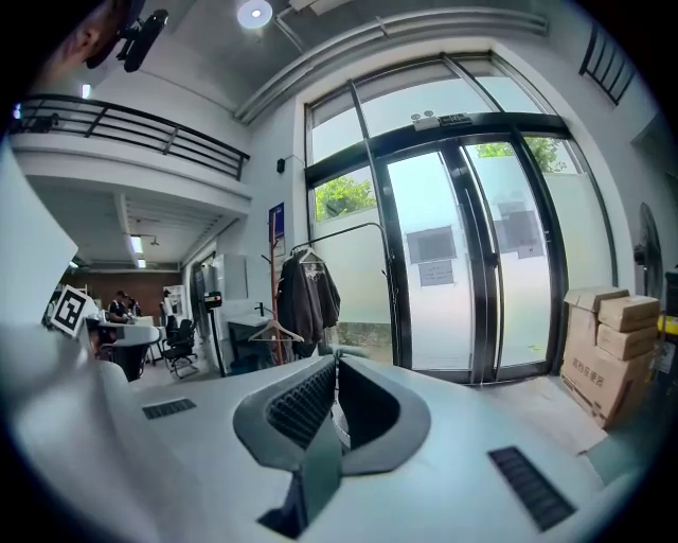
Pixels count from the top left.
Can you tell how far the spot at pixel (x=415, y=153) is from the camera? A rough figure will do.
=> Approx. 1.34 m.
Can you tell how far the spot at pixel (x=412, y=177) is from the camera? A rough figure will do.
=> Approx. 1.40 m.
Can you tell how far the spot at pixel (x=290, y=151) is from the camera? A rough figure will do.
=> Approx. 1.82 m.
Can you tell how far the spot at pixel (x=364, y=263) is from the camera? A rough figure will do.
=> Approx. 1.68 m.
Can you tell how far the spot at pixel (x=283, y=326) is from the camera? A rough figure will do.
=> Approx. 1.25 m.
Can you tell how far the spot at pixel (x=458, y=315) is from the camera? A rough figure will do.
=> Approx. 1.22 m.
